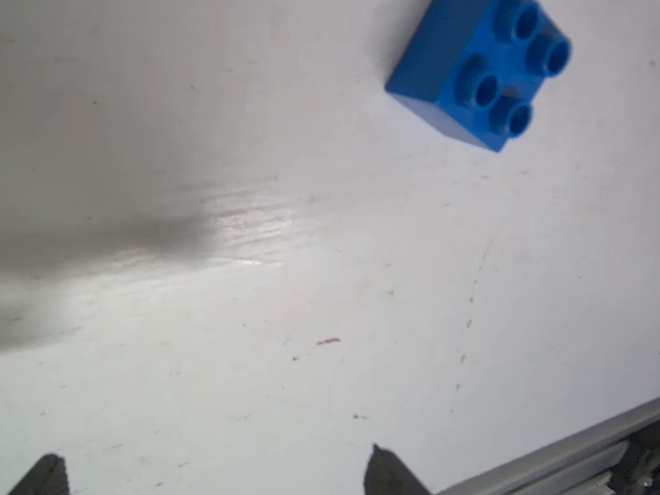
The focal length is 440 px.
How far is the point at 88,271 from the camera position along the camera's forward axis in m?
0.10

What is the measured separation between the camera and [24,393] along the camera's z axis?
0.10m

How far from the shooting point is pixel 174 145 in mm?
99

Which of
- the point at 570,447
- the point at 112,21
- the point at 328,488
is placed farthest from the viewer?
the point at 570,447

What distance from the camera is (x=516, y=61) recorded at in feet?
0.41

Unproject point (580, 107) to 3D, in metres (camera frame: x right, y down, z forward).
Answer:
(0.082, -0.046, 0.176)

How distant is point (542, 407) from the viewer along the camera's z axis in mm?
275

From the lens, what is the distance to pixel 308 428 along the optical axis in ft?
0.58

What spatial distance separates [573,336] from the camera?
0.836ft

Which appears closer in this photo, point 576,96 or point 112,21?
point 112,21

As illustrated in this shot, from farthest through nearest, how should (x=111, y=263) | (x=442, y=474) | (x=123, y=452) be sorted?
1. (x=442, y=474)
2. (x=123, y=452)
3. (x=111, y=263)

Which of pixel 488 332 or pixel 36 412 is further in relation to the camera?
pixel 488 332

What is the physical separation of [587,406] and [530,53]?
24.4 cm

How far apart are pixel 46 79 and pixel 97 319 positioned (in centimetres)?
5.8

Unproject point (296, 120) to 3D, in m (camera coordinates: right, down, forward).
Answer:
(-0.010, -0.031, 0.115)

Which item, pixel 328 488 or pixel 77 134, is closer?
pixel 77 134

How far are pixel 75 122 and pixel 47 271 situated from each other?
0.116 ft

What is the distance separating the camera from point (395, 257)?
0.16m

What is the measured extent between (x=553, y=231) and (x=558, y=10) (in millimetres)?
82

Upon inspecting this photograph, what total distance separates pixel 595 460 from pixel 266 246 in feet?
1.04

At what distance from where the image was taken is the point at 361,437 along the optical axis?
0.20 m

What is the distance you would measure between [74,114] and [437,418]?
0.20 meters

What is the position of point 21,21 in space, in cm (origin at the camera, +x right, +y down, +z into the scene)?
(-5.9, -4.1, 7.1)
